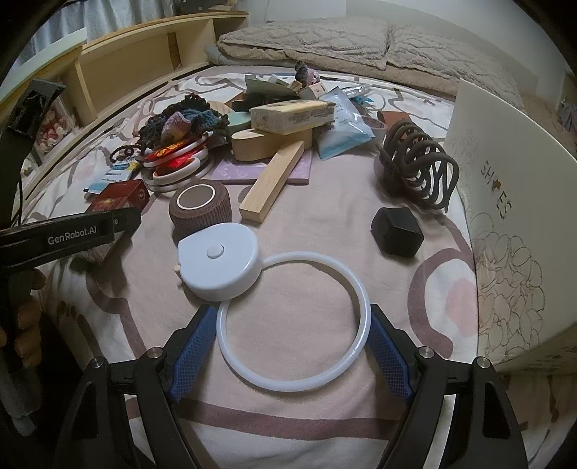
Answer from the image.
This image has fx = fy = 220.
Judging from the image, how far is the point at x=189, y=318 from the point at x=440, y=122? In inches, please.
Approximately 19.2 inches.
Judging from the image, how far is the point at x=313, y=360 from the point at x=360, y=308? In inches, please.
Approximately 1.4 inches.
Judging from the image, how far is the point at x=459, y=150 from the point at x=393, y=78? In inches, please.
Approximately 25.3 inches.
Say the depth of the point at x=313, y=360. In inches, please.
Approximately 3.9 inches.
Given the point at x=459, y=150 and the point at x=360, y=308, return the one closer to the camera.
The point at x=360, y=308.
What distance separates the point at x=246, y=217 from the camera? In inches, please.
Approximately 6.2 inches.
How far is the point at x=393, y=78 from where the picture was taken? In inches, please.
Approximately 21.9 inches.
Camera distance of the point at x=440, y=122? In inches, please.
Approximately 12.0 inches.
